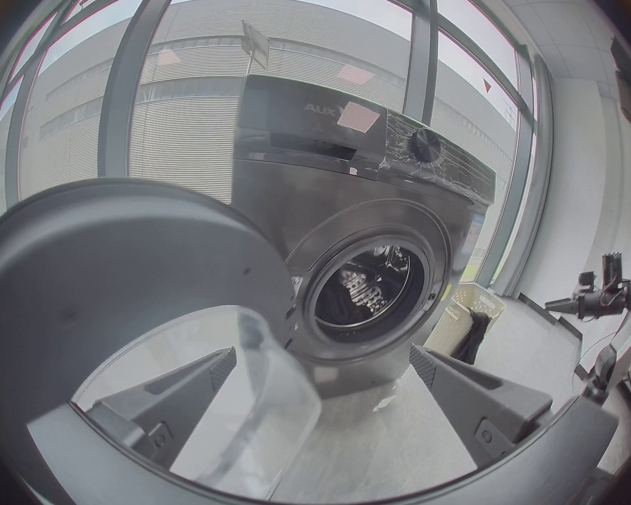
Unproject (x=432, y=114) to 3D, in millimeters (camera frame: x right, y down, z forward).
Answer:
(594, -713, 711)

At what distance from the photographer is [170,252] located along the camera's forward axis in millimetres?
85

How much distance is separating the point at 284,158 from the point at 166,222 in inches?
7.65

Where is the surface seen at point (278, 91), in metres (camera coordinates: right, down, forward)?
(-0.050, -0.212, 0.195)

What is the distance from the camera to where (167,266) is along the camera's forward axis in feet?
0.280

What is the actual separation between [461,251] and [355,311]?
0.356 metres

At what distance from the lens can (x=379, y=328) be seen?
0.494 meters

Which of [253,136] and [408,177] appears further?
[408,177]

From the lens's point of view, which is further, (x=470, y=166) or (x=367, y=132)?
(x=470, y=166)

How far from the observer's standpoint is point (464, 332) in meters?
0.601

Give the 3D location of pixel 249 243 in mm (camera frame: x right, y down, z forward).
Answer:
(-55, -8, 149)

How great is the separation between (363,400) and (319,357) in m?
0.359

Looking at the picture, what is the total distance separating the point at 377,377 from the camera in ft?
1.834

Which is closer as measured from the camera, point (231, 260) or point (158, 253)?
point (158, 253)

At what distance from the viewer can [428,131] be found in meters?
0.248

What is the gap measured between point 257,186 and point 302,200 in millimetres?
67

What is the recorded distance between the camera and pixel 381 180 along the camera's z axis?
274 mm

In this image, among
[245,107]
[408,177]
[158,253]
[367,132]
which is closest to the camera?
[158,253]

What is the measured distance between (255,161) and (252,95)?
0.298 feet

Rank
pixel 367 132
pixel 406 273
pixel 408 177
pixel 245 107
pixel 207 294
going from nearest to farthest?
1. pixel 207 294
2. pixel 245 107
3. pixel 367 132
4. pixel 408 177
5. pixel 406 273

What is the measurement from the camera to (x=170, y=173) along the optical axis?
211 millimetres

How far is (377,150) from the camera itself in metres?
0.246

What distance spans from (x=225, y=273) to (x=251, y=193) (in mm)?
152
